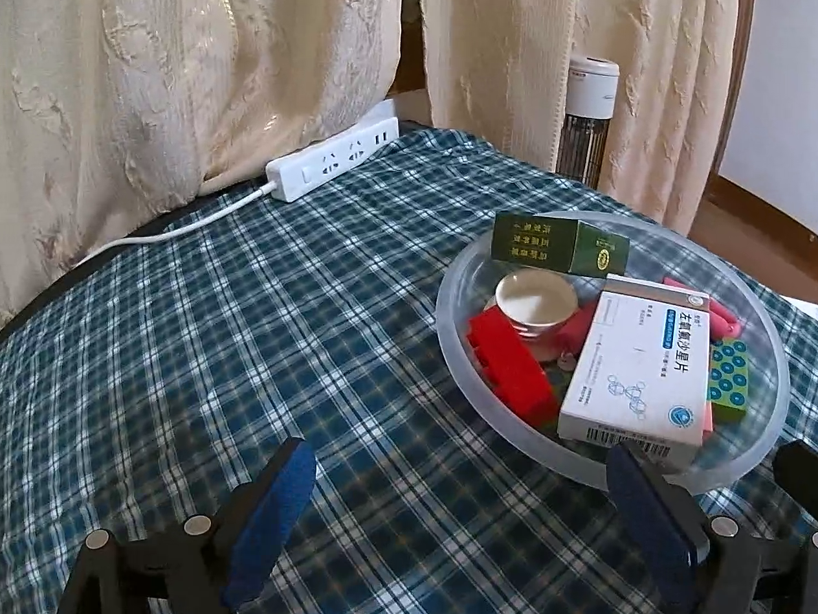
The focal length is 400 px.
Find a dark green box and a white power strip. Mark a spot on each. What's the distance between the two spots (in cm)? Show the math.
Dark green box: pixel (571, 247), depth ≈ 21.0 cm
White power strip: pixel (297, 173), depth ≈ 37.4 cm
Gap across the image ≈ 26.1 cm
Depth gap = 37.4 - 21.0 = 16.4 cm
Total distance = sqrt(gap across the image^2 + depth gap^2) = sqrt(26.1^2 + 16.4^2) = 30.8 cm
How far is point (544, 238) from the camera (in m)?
0.220
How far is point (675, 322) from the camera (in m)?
0.184
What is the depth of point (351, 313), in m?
0.262
